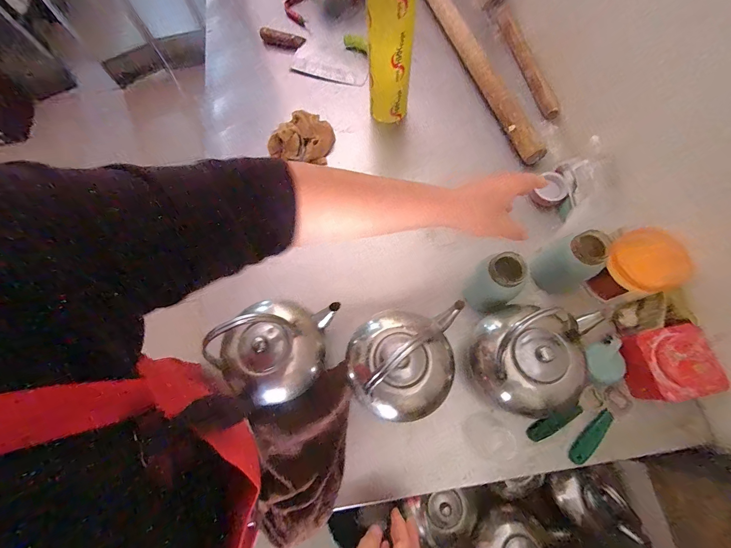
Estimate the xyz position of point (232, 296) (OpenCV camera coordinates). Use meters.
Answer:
(-0.237, 0.040, 0.557)

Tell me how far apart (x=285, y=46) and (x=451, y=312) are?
2.467 feet

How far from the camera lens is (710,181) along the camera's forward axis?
1.595ft

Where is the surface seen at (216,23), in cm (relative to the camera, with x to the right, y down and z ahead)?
(-37.4, -63.1, 78.9)

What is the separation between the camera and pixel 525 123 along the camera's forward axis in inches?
24.88

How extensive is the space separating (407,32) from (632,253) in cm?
51.0

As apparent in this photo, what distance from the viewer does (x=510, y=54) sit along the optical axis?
721 mm

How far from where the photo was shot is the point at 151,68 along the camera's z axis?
1.514 meters

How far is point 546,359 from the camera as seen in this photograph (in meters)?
0.411

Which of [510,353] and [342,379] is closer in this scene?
[510,353]

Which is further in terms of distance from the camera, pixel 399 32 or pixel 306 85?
pixel 306 85

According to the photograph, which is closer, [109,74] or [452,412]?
[452,412]

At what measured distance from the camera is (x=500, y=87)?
0.663 m

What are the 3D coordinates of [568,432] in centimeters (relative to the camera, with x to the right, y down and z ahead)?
(30.4, 23.7, 46.9)

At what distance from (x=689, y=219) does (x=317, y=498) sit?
0.714 m

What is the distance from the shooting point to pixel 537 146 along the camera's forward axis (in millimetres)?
607

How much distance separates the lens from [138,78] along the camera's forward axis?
5.034 feet

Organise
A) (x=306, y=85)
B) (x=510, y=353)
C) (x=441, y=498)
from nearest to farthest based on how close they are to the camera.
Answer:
(x=510, y=353)
(x=441, y=498)
(x=306, y=85)

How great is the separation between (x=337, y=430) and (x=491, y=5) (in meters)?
1.004

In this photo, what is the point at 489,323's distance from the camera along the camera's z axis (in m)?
0.476

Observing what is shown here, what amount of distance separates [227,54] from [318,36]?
230 mm

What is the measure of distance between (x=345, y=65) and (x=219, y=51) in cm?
32.0

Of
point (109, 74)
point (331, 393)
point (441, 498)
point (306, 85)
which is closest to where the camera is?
point (331, 393)
